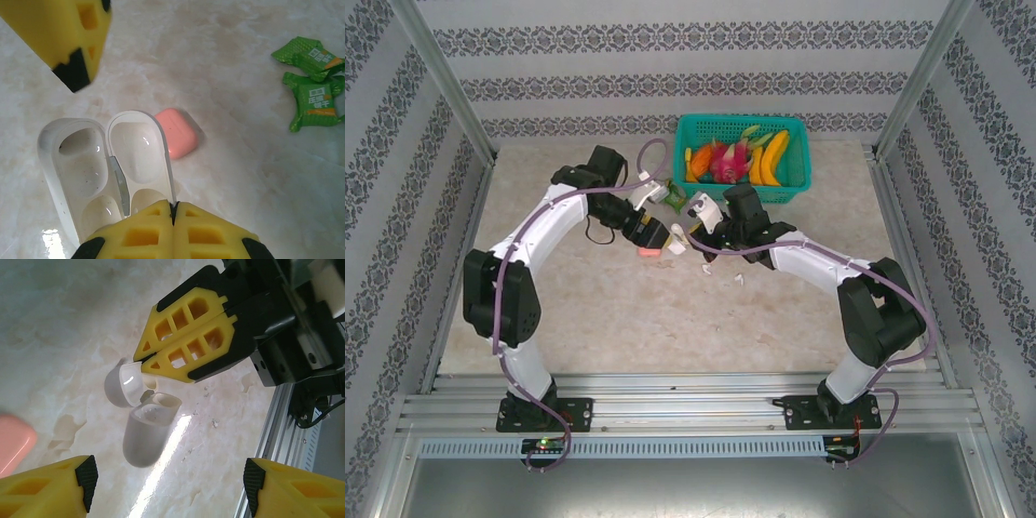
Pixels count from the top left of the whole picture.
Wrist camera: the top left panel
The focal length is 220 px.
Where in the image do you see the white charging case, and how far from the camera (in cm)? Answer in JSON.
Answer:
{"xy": [79, 157], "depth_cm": 8.1}

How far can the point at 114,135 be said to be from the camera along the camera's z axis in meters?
0.08

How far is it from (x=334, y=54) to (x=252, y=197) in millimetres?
231

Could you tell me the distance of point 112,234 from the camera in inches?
2.58

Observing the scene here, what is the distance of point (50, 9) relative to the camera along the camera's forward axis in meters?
0.08

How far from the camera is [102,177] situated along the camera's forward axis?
0.279 feet

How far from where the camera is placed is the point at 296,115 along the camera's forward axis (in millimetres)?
244

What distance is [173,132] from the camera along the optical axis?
23.9cm

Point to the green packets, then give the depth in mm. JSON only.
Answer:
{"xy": [309, 80], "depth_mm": 267}

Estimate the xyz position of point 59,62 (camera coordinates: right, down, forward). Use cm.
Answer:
(-5.0, -3.0, 9.6)

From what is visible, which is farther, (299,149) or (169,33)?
(169,33)

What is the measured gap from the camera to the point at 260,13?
348 millimetres

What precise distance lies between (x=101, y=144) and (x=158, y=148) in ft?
0.07

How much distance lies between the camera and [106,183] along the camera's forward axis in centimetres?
8.6

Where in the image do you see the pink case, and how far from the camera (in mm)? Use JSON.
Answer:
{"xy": [176, 132], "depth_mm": 239}

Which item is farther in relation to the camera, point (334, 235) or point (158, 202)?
point (334, 235)

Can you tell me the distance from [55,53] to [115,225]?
0.07 metres

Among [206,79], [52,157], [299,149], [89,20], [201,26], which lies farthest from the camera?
[201,26]

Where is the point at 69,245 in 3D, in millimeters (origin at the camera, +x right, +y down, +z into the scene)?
(-103, 116, 215)

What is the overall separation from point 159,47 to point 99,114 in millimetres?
140
